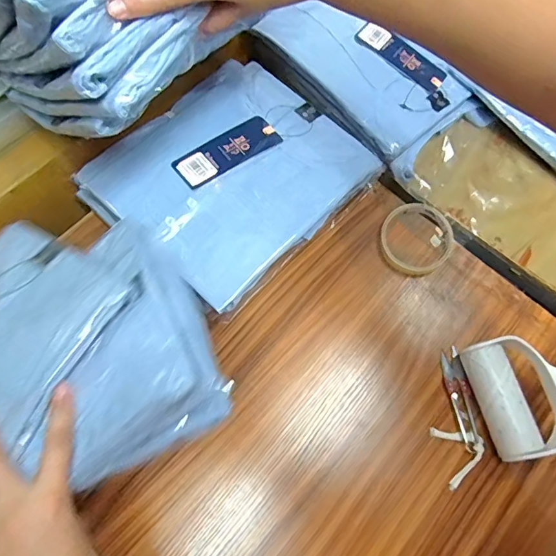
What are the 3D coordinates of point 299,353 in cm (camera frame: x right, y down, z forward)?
(2.2, 8.0, 48.1)

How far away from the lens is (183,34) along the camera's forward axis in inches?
13.76

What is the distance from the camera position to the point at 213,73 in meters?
0.578

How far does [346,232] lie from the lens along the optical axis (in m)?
0.525

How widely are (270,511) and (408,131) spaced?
1.423 feet

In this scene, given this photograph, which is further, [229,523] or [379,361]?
[379,361]

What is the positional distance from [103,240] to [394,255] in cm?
31.2

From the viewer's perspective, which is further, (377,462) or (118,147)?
(118,147)

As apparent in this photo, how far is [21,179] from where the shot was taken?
464 mm

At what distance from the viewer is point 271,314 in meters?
0.485

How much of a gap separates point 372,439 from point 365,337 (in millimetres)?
105

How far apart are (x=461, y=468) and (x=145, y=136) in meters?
0.483

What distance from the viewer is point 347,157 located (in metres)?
0.497

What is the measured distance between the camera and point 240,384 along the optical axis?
46.0cm

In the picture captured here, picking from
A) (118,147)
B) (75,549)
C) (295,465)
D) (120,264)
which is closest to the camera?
(75,549)

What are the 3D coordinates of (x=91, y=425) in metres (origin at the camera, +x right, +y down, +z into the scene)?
(-0.127, 0.100, 0.310)

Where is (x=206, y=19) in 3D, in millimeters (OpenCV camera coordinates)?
(-58, -209, 369)

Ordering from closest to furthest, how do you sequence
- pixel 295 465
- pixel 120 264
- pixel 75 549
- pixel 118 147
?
1. pixel 75 549
2. pixel 120 264
3. pixel 295 465
4. pixel 118 147

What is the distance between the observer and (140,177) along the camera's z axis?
0.488 m

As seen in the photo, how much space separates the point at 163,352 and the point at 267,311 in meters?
0.174

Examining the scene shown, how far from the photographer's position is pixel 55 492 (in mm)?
301

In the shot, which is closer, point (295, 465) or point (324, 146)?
point (295, 465)

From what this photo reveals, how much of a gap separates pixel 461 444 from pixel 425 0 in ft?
1.265
